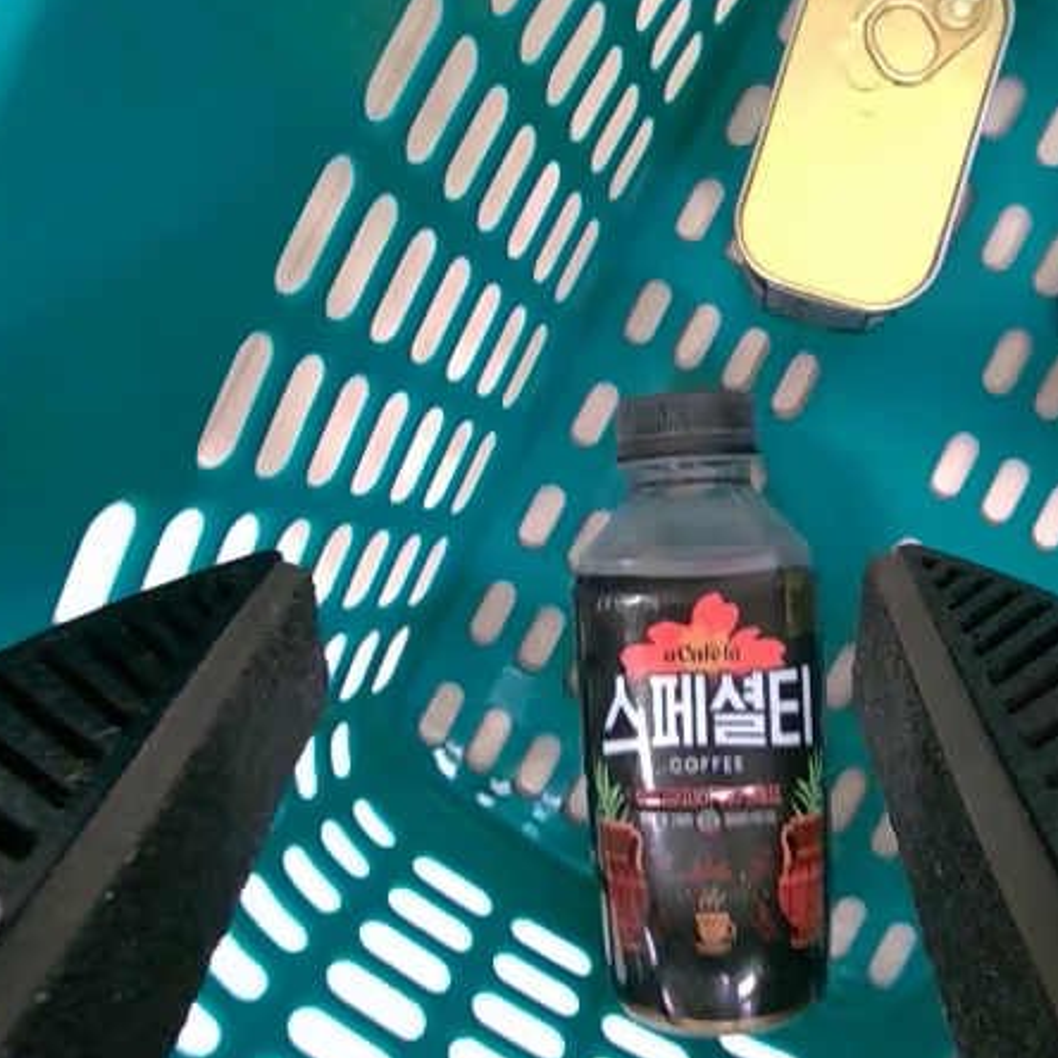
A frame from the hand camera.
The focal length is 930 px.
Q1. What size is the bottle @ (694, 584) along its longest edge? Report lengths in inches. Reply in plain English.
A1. Maybe 6.3 in.

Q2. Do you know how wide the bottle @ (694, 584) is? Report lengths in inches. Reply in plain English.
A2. The bottle @ (694, 584): about 2.4 in.

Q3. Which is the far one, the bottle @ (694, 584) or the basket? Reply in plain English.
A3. The bottle is deeper.

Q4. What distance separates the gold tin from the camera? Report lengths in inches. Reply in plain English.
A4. Its depth is about 9.8 in.

